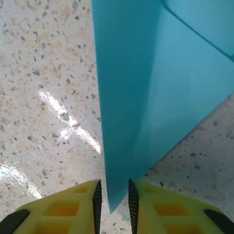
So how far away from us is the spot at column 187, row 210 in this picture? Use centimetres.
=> 6.3 centimeters
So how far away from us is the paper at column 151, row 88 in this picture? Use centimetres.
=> 9.5 centimeters
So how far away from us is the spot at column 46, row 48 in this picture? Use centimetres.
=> 10.5 centimeters
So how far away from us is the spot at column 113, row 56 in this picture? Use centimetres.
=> 9.6 centimeters
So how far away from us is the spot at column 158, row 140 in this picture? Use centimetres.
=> 9.6 centimeters
